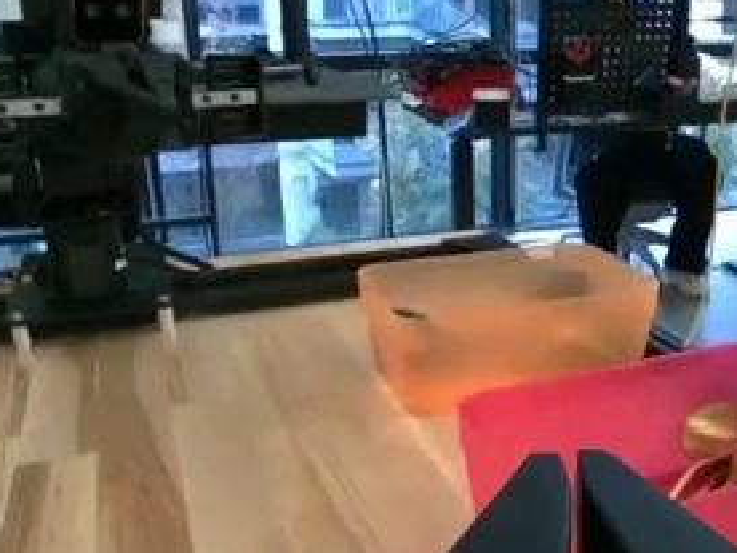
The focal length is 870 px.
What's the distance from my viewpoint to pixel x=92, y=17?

About 0.575 m

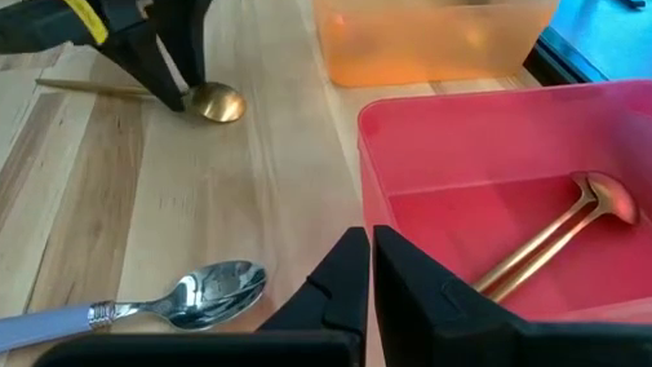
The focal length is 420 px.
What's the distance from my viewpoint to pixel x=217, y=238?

About 0.240 m

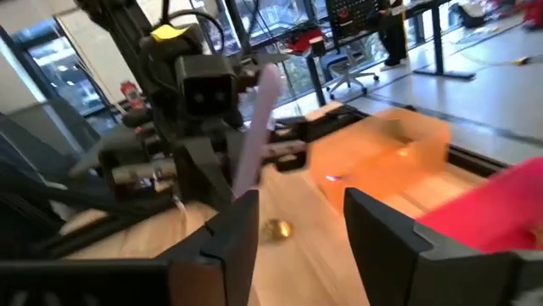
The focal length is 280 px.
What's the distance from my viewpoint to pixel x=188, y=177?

About 0.228 m

